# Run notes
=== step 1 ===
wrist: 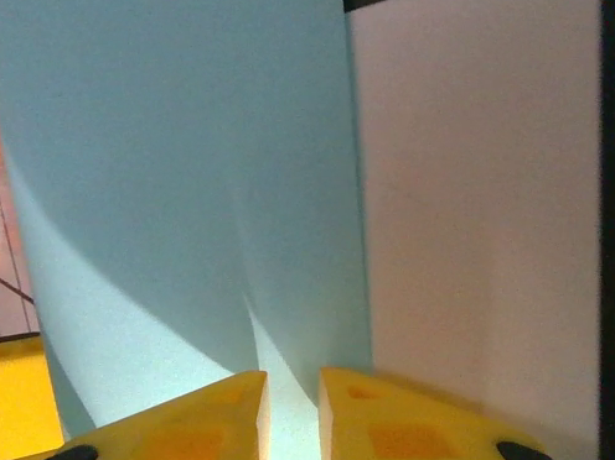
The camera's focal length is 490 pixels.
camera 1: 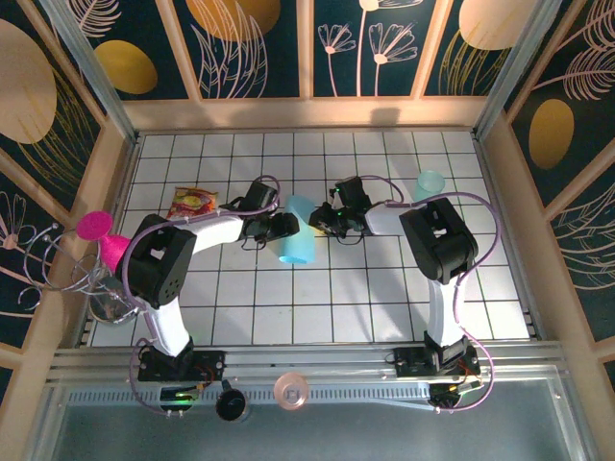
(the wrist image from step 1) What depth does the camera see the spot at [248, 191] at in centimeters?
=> 9 cm
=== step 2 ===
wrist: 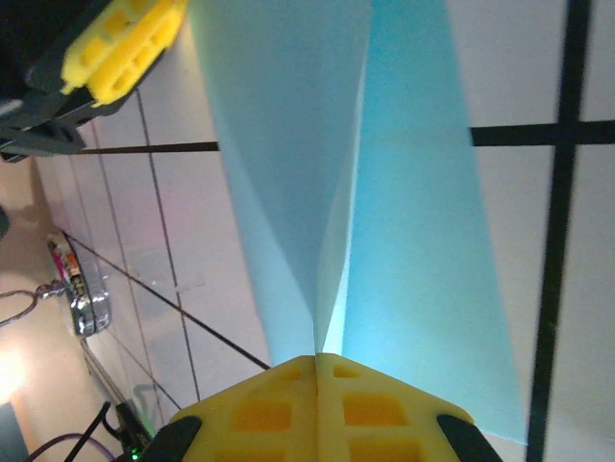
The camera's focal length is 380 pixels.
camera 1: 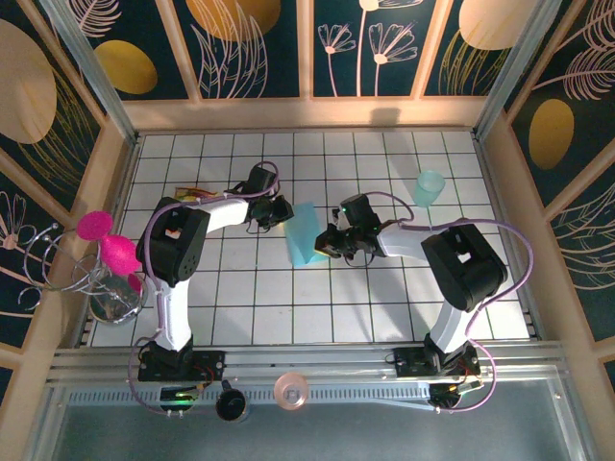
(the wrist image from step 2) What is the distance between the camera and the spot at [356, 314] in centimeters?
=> 12 cm
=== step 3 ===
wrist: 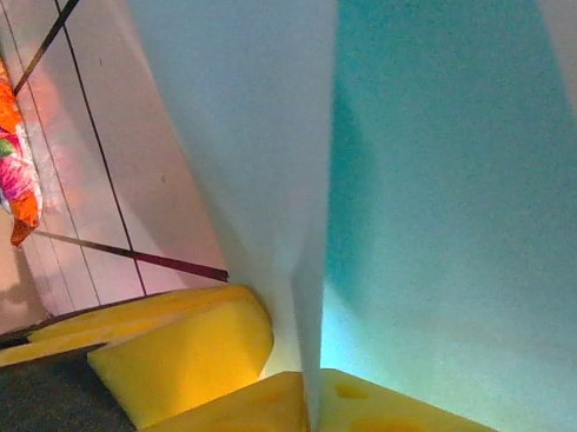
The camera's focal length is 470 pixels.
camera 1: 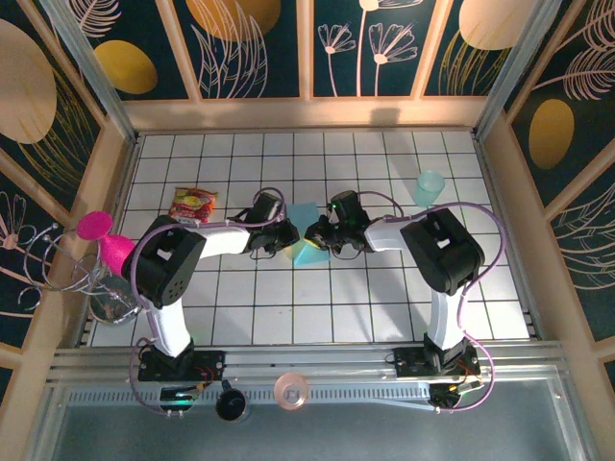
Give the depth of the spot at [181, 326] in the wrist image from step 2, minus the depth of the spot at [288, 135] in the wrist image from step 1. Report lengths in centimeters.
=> 17 cm
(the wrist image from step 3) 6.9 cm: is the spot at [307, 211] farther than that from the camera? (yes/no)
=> yes
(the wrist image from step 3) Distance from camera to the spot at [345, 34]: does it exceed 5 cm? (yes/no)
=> yes
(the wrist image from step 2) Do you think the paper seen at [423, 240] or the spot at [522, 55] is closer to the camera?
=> the spot at [522, 55]
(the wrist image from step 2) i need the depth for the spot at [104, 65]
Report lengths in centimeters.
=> 13 cm
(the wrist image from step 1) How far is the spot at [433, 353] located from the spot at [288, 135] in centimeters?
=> 4 cm
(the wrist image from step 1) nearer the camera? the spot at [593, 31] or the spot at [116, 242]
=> the spot at [593, 31]
